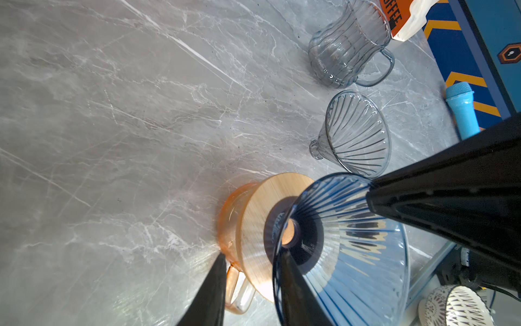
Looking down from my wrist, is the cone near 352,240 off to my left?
no
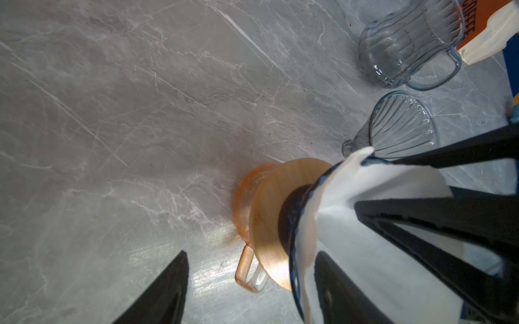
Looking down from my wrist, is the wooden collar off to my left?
no
